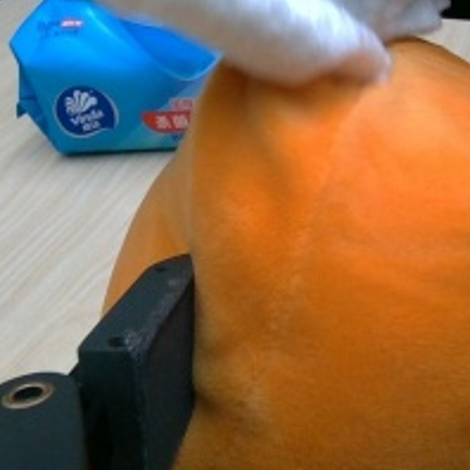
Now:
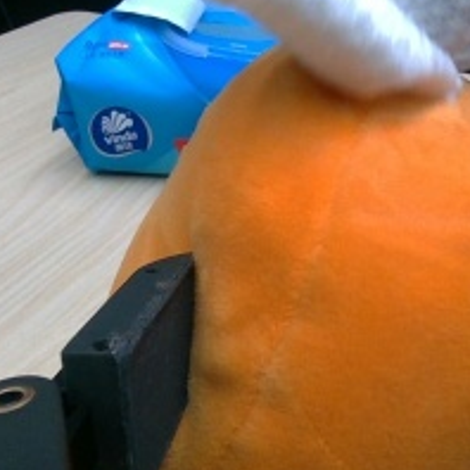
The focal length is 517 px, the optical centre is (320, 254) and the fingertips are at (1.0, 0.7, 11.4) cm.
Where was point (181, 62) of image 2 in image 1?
[137, 34]
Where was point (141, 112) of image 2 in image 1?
[104, 89]
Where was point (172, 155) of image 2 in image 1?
[142, 130]
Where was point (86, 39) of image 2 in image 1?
[37, 20]
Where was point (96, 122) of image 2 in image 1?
[60, 104]
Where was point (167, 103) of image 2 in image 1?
[129, 77]
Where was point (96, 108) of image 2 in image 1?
[58, 89]
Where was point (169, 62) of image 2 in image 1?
[125, 35]
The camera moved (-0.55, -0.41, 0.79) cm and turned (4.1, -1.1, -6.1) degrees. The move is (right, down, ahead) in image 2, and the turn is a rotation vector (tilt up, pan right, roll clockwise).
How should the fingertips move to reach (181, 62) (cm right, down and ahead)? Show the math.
In image 1: (137, 34)
Lens distortion: small
Corrected for the turn = (137, 34) rotated by (-4.1, 1.1, 6.1) degrees = (175, 61)
Disparity in x = 175 - 181 = -6 px, too small to triangulate
Depth ≈ 26.6 cm
Right of the camera = (x - centre x) · depth / focal length = (181 - 320) · 26.6 / 517 = -7.2 cm
Down from the camera = (y - centre y) · depth / focal length = (62 - 254) · 26.6 / 517 = -9.9 cm
From the fingertips = (right, down, depth) - fingertips = (-7.2, -9.9, 26.6) - (1.0, 0.7, 11.4) = (-8.2, -10.6, 15.2) cm
Is that point where the fingertips would close? no
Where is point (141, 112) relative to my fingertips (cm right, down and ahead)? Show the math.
In image 1: (104, 89)
Lens distortion: small
Corrected for the turn = (104, 89) rotated by (-4.1, 1.1, 6.1) degrees = (136, 109)
Disparity in x = 136 - 141 = -5 px, too small to triangulate
Depth ≈ 26.9 cm
Right of the camera = (x - centre x) · depth / focal length = (141 - 320) · 26.9 / 517 = -9.3 cm
Down from the camera = (y - centre y) · depth / focal length = (112 - 254) · 26.9 / 517 = -7.4 cm
From the fingertips = (right, down, depth) - fingertips = (-9.3, -7.4, 26.9) - (1.0, 0.7, 11.4) = (-10.3, -8.1, 15.5) cm
Is that point where the fingertips would close? no
